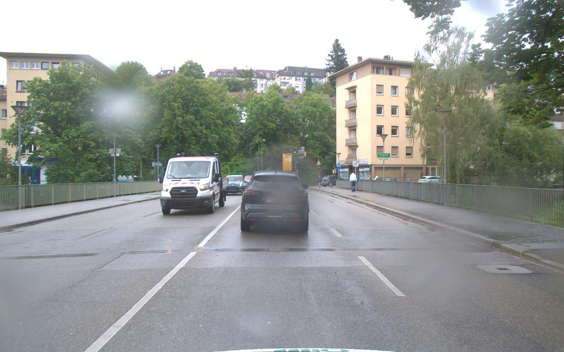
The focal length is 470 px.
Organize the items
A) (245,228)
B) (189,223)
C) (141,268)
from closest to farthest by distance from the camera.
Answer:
1. (141,268)
2. (245,228)
3. (189,223)

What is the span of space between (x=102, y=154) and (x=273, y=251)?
45850 millimetres

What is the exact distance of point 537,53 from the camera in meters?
13.9

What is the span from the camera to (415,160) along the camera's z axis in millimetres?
71380

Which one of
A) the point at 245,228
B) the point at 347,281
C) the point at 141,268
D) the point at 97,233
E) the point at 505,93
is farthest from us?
the point at 505,93

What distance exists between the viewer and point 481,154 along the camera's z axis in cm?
5349

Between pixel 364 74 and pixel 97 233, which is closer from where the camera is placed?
pixel 97 233

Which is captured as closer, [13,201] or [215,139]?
[13,201]

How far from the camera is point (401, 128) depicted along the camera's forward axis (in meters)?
70.5

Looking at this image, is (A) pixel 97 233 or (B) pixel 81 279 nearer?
(B) pixel 81 279

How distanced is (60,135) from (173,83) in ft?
63.5

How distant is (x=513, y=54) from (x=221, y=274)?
38.4ft

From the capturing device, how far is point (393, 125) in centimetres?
7006

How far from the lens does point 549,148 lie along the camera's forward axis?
2255 inches

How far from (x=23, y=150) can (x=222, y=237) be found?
5034 centimetres

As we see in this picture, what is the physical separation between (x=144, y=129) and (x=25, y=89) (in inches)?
615

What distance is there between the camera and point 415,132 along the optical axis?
62.7 m

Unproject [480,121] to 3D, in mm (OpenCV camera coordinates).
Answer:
(25159, -6433, 61578)

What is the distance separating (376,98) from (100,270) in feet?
211

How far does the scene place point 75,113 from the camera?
52.3 meters

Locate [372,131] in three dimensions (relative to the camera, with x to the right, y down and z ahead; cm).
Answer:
(1239, -573, 6871)

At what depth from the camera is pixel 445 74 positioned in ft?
178

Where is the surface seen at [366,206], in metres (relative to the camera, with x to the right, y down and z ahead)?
(3.95, 1.58, 23.48)
